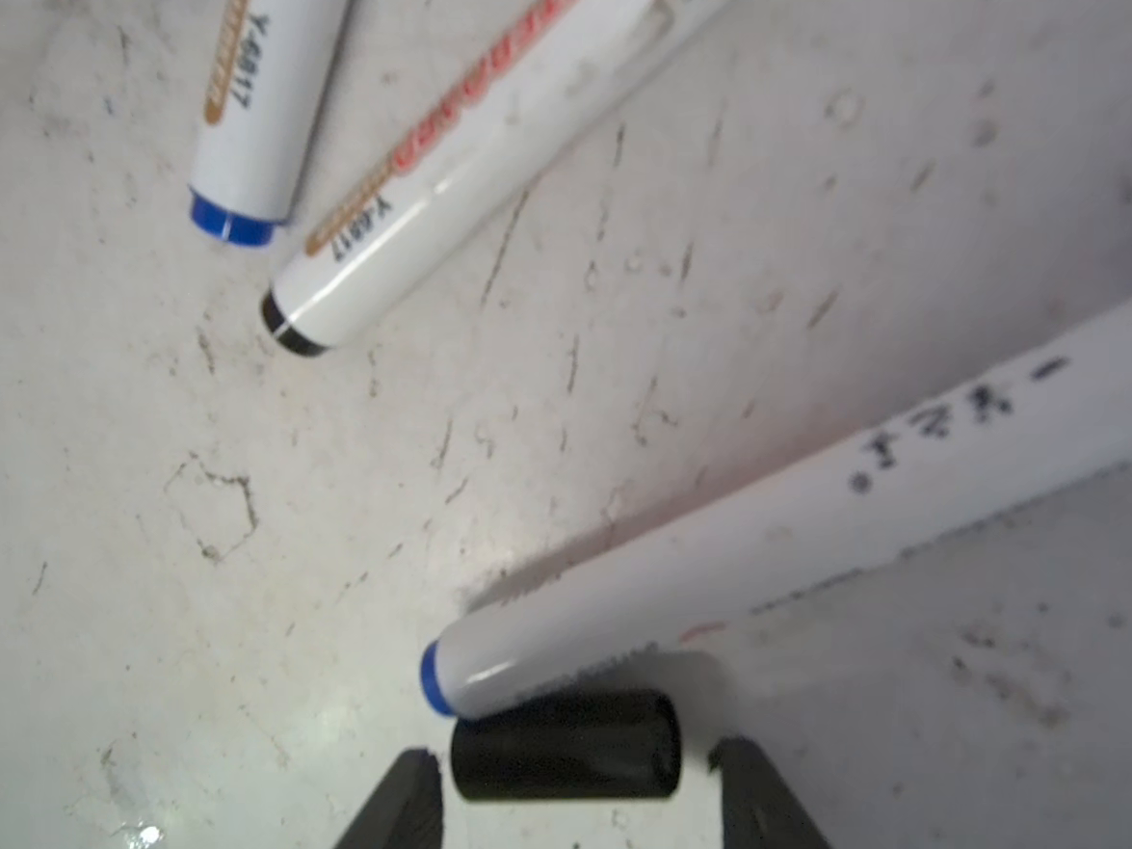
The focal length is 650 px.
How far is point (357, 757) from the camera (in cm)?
12.9
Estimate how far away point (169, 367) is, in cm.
12.6
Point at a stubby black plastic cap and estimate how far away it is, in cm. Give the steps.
Location: (567, 745)
Endpoints: (450, 748), (681, 743)
Size in the image = sqrt((681 - 450)^2 + (748 - 743)^2) = 231 px
Physical size: about 3.5 cm
Depth = focal length * physical size / size in the image = 650 * 3.5 / 231 = 9.8 cm
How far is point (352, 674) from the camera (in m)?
0.125
